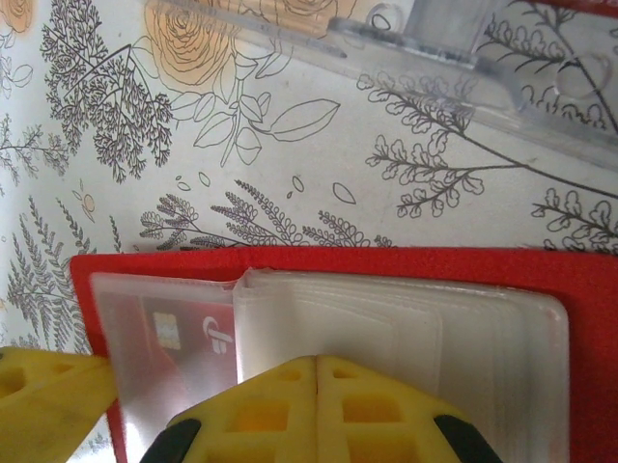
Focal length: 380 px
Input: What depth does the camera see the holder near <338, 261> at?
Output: about 93 mm
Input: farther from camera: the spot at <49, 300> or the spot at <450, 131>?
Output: the spot at <49, 300>
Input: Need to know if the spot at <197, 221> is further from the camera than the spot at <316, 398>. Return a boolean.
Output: true
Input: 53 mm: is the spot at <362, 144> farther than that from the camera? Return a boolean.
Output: true
